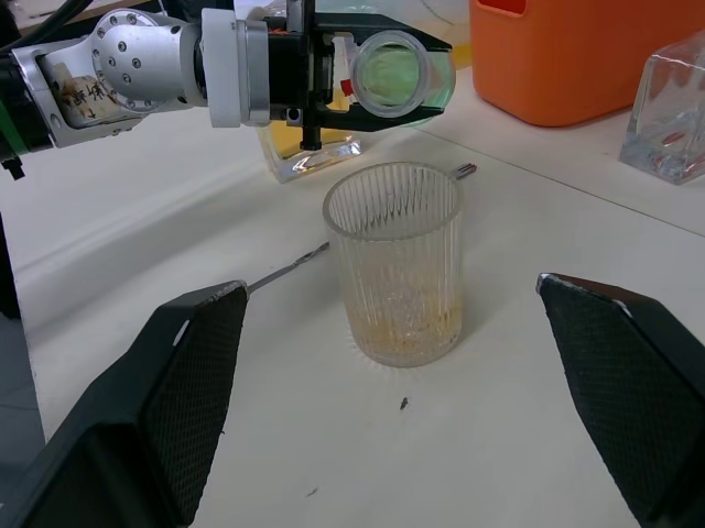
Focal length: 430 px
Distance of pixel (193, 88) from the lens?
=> 9.9 inches
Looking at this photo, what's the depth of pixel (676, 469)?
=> 2.5 inches
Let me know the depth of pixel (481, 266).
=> 11.5 inches
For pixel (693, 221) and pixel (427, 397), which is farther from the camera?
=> pixel (693, 221)
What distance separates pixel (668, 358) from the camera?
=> 2.5 inches
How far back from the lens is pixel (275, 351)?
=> 10.4 inches
